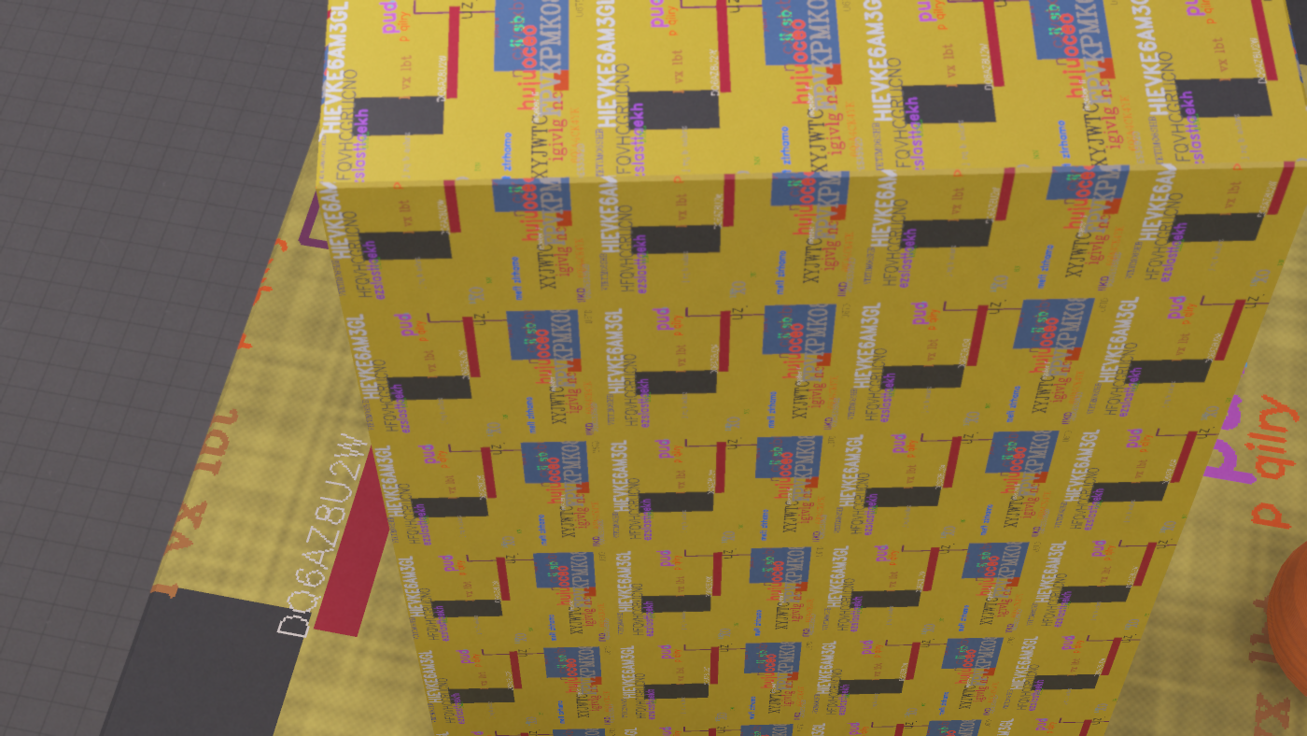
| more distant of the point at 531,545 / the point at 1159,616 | the point at 1159,616 |
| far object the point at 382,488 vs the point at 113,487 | the point at 113,487 |
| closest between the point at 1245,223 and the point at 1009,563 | the point at 1245,223 |
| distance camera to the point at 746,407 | 52.1 centimeters |
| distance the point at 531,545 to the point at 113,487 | 92.1 centimeters |
